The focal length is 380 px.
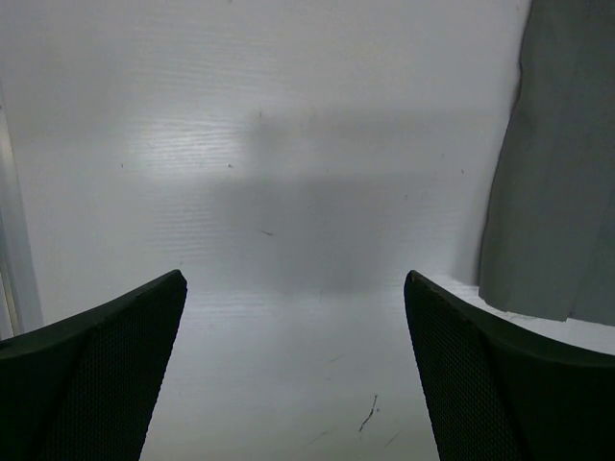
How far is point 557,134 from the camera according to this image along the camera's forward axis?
0.878ft

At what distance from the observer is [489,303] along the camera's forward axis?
1.055 feet

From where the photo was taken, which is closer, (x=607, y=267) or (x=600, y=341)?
(x=607, y=267)

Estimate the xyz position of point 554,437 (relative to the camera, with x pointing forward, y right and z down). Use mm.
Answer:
(61, 40, 33)

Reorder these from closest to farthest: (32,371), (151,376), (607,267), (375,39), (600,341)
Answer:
(32,371) → (151,376) → (375,39) → (607,267) → (600,341)

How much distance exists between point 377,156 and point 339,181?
36 mm

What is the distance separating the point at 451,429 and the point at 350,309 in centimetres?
22.4

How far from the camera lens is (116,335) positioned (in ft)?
0.313

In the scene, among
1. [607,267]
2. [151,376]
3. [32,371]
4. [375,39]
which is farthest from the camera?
[607,267]

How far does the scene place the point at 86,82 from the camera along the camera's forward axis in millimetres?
264

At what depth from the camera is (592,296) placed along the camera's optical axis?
0.318 meters

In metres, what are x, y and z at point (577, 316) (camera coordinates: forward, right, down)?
(0.322, 0.233, 0.071)

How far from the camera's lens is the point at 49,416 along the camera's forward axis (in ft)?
0.234

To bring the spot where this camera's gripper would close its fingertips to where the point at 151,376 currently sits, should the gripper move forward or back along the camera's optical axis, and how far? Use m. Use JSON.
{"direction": "back", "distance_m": 0.033}

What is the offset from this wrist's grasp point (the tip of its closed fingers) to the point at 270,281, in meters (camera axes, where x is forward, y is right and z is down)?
(0.160, -0.024, 0.022)

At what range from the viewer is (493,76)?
0.296 meters

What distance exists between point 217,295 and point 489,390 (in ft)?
0.834

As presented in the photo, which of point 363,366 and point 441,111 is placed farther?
point 363,366

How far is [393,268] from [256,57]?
19.8 centimetres

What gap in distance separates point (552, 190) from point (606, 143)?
0.047 m

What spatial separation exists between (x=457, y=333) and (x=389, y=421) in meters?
0.300

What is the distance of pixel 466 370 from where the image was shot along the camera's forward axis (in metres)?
0.089

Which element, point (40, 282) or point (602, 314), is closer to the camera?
point (40, 282)

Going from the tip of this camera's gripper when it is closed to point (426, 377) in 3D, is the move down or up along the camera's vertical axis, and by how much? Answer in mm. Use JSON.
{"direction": "down", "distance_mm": 29}

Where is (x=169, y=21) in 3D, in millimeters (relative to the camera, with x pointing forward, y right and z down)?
(262, -97, -149)

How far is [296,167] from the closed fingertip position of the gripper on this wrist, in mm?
159

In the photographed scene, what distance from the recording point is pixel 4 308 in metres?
0.291
